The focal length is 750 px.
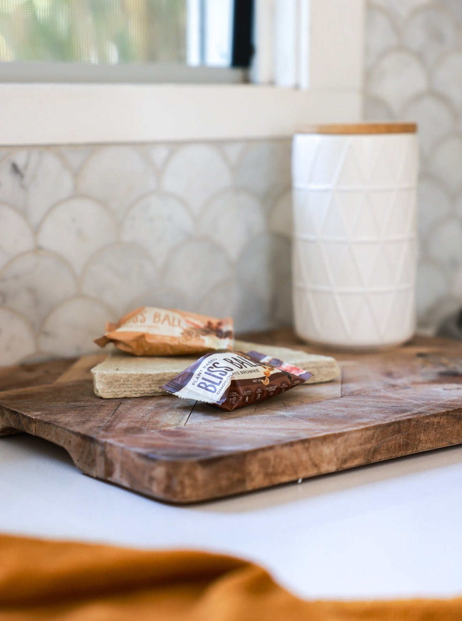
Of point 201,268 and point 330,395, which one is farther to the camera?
point 201,268

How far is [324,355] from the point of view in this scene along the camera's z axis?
0.92 meters

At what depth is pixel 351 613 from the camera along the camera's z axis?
1.43ft

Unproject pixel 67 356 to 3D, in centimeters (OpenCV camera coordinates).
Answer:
(-21, 6, 94)

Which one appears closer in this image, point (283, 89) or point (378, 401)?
point (378, 401)

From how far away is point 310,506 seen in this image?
58cm

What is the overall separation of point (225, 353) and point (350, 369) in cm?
21

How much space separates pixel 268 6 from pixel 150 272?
16.4 inches

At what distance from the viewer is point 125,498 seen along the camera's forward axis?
0.60 meters

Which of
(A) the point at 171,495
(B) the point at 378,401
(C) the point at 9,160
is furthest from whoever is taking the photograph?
(C) the point at 9,160

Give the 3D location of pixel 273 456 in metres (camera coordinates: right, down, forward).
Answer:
(0.03, 0.12, 0.60)

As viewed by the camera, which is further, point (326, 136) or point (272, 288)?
point (272, 288)

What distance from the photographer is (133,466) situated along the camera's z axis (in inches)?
23.1

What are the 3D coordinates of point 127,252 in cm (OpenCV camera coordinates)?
(-13, -7, 96)

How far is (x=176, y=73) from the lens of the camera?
3.33 feet

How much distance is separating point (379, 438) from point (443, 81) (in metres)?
0.74

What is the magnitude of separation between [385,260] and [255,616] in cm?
59

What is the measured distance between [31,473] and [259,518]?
220 millimetres

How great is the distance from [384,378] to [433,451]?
135 millimetres

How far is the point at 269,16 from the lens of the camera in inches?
41.7

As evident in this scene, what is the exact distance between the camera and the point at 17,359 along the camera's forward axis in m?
0.90

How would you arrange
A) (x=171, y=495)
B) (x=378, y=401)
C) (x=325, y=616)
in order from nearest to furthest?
1. (x=325, y=616)
2. (x=171, y=495)
3. (x=378, y=401)

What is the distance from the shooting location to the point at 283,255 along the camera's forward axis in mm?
1097
